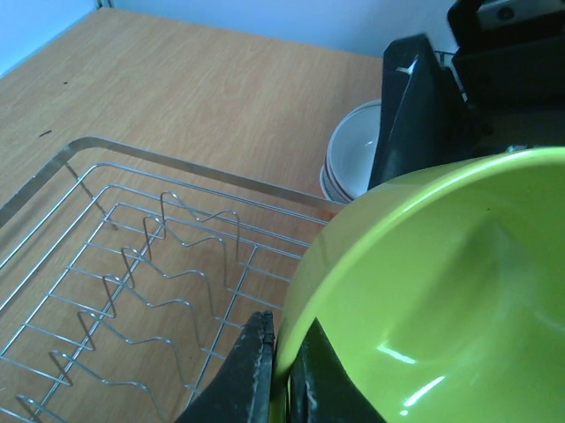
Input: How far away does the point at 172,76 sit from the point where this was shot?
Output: ~23.3 in
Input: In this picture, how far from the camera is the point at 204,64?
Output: ~24.3 in
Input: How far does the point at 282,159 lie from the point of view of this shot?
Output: ~19.0 in
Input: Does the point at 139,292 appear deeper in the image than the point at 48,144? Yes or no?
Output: No
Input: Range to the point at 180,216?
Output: ~16.4 in
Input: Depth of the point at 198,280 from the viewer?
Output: ~14.5 in
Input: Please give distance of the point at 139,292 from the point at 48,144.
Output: ~11.0 in
